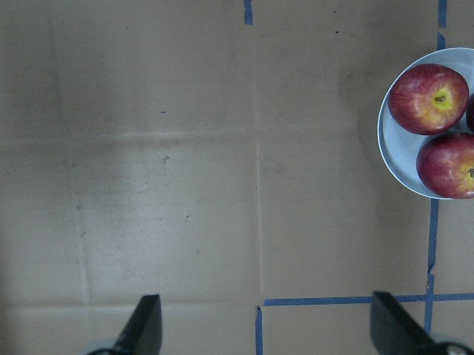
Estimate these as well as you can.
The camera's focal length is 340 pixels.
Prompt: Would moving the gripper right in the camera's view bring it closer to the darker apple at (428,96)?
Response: Yes

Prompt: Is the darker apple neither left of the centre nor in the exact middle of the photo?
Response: Yes

